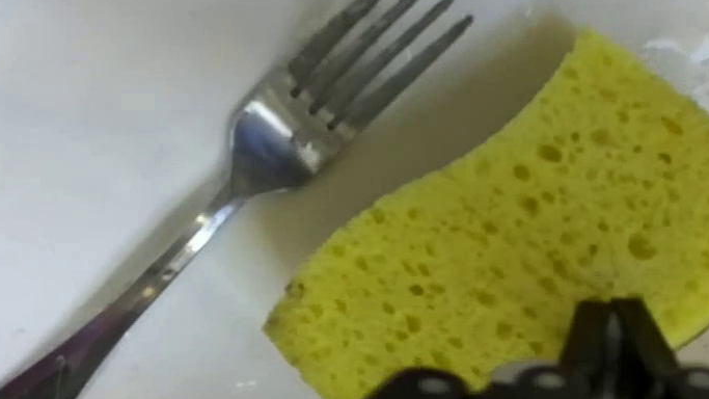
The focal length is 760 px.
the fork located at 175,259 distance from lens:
22.2 cm
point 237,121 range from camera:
21.0 cm
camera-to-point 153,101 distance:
20.9 cm
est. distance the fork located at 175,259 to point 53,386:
5.5 cm
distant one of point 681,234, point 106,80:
point 106,80
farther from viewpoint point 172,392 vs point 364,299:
point 172,392
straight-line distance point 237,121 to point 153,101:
2.1 cm
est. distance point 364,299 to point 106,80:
9.7 cm
